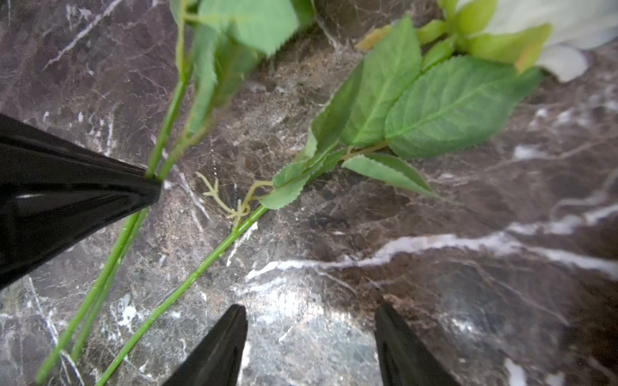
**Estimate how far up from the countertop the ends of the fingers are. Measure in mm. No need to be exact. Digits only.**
35

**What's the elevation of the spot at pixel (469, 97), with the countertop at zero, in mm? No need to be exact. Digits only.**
20

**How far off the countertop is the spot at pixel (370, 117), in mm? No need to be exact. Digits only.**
20

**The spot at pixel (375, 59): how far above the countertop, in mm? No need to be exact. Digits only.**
31

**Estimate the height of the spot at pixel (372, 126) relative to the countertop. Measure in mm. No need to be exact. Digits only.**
18

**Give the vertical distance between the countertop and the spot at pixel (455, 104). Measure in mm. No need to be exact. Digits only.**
19

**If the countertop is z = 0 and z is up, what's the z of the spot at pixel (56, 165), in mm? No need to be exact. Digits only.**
72

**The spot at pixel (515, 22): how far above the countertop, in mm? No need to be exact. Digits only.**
37

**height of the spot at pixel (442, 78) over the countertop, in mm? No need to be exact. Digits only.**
24

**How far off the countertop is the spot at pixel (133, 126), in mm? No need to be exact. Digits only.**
0

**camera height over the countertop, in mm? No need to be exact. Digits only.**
126

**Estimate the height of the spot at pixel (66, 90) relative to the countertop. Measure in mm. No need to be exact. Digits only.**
0

